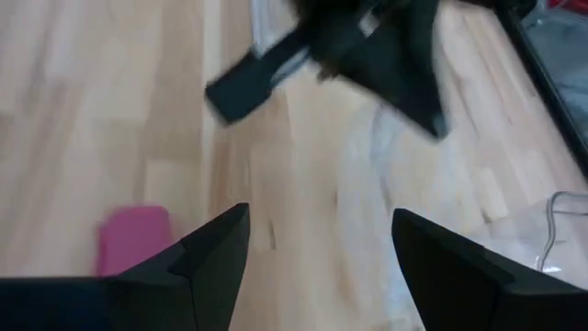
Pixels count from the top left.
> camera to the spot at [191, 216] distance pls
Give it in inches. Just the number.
9.5
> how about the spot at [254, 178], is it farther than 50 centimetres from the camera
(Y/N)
N.
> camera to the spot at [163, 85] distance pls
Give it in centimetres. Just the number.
28.2
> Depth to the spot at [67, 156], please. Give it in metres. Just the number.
0.230
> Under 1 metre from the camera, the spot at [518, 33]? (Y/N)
Y.
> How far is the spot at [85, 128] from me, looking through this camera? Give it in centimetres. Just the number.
24.3
